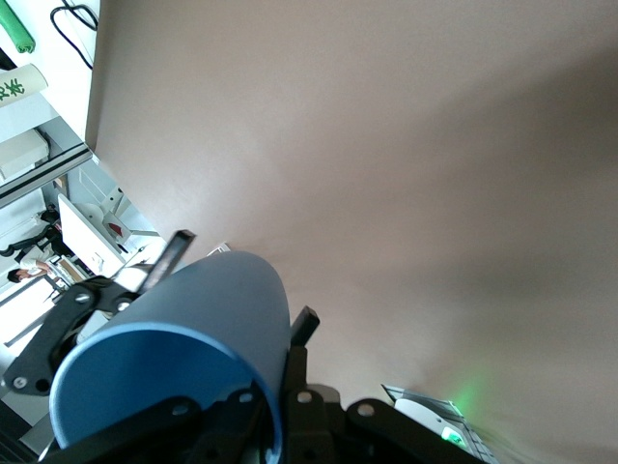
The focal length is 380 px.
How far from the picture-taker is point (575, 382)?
0.477 meters

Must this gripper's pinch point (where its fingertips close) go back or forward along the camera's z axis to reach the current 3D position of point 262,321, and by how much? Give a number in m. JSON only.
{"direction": "back", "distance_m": 0.030}

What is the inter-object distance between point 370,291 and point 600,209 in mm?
376

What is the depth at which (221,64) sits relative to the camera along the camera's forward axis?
0.517 m

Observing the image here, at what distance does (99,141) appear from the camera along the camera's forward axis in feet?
3.423

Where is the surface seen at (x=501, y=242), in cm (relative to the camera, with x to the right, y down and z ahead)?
(21.1, 1.0, 41.2)

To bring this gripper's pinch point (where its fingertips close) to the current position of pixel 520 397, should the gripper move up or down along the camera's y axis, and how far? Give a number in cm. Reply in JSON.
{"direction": "down", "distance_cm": 19.3}

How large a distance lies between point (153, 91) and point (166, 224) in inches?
21.08

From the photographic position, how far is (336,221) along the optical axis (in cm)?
58.0

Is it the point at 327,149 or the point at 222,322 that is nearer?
the point at 222,322

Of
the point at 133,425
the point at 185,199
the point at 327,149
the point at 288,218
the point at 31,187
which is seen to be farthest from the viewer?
the point at 31,187

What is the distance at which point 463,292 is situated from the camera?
1.645ft

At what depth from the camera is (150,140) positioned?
823 mm

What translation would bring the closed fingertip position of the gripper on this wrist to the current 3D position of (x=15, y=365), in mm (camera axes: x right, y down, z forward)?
(-192, 31, 90)

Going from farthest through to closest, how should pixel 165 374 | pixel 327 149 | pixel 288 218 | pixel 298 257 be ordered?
pixel 298 257, pixel 288 218, pixel 327 149, pixel 165 374

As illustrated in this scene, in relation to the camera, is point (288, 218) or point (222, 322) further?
point (288, 218)

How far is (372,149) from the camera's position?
44.5 centimetres

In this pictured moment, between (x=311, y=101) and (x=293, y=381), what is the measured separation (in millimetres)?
391

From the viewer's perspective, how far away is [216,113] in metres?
0.597

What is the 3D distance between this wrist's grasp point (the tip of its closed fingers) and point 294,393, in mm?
46

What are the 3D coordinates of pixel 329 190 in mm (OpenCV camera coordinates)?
(27, -62, 544)

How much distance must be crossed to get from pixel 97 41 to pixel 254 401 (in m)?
0.805

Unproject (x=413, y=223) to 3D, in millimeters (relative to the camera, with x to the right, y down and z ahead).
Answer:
(131, -12, 480)

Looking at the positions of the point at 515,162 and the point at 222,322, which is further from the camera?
the point at 515,162

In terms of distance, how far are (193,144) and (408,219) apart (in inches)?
17.53

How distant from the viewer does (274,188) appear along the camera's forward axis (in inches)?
24.76

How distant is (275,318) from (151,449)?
62mm
